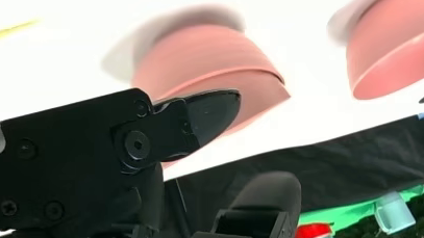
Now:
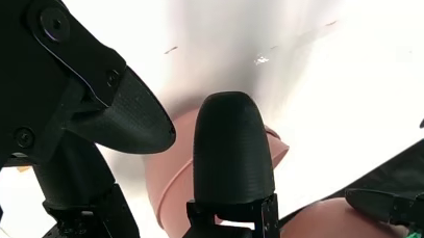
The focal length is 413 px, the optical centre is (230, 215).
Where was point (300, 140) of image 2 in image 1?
[300, 85]
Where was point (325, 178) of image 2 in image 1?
[311, 127]
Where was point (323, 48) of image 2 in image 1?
out of view
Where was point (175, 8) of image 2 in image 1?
out of view
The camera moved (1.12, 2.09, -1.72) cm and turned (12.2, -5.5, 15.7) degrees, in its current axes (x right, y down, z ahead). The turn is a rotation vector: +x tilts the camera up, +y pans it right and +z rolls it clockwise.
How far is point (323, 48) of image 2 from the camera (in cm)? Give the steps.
In image 1: out of view, so can't triangulate
Depth ≈ 38.8 cm
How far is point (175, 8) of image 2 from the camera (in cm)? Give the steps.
In image 1: out of view, so can't triangulate
Depth ≈ 25.8 cm
